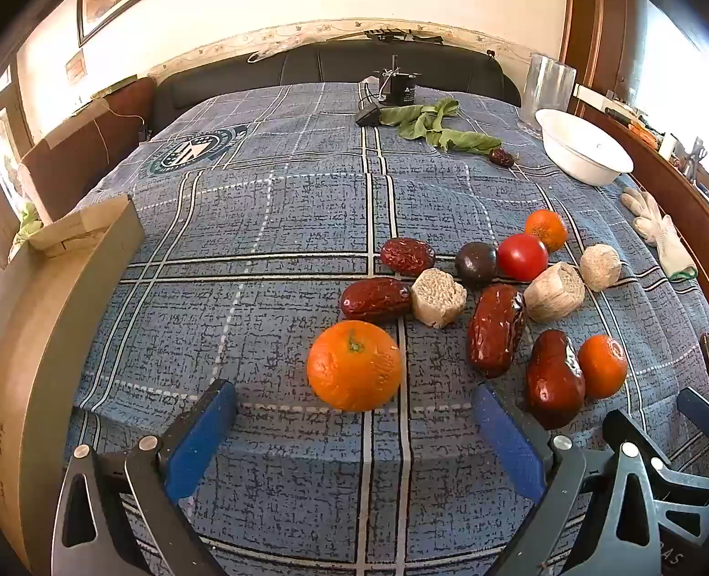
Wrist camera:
The z-distance from the camera to pixel x=450, y=460 is 9 centimetres.
In this image, the depth of pixel x=561, y=229 is roughly 15 centimetres.
Pixel x=175, y=96 appears at a camera distance of 99 centimetres.
Measured from the camera, pixel x=534, y=219 is 16 centimetres away.
